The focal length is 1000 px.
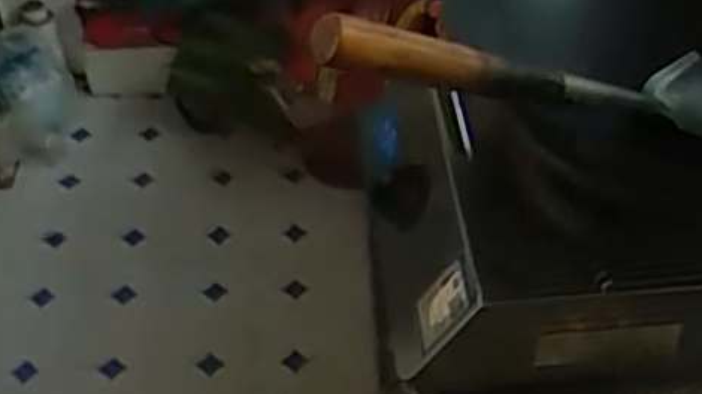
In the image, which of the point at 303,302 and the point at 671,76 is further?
the point at 303,302

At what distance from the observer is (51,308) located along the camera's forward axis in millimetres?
1757

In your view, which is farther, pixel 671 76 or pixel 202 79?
pixel 202 79

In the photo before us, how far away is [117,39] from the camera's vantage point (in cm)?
206.6

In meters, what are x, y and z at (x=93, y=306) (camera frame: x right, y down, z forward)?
(-0.446, 0.190, 1.761)

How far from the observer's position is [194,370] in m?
1.64

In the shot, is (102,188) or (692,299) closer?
(692,299)

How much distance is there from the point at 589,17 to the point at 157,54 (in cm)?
138.3

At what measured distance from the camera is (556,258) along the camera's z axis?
70.6 centimetres

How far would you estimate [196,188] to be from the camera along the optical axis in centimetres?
192.5

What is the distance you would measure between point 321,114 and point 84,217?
1.604 ft

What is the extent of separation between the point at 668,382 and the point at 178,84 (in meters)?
1.43

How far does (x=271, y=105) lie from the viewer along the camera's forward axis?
74.04 inches

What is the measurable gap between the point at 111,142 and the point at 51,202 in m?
0.18

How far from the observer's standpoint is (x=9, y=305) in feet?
5.74

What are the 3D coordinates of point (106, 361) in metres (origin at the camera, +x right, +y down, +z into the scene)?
(-0.400, 0.270, 1.665)

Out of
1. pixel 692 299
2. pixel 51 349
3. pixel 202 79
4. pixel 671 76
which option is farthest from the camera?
pixel 202 79

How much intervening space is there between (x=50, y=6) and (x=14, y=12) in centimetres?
7.6

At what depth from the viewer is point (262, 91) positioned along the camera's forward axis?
1863 mm

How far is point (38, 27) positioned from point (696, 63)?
5.272ft

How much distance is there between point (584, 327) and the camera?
65.0cm

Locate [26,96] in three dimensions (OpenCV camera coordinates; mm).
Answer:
(-637, -198, 1999)

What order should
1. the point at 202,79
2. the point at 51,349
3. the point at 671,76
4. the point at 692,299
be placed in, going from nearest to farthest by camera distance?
1. the point at 692,299
2. the point at 671,76
3. the point at 51,349
4. the point at 202,79
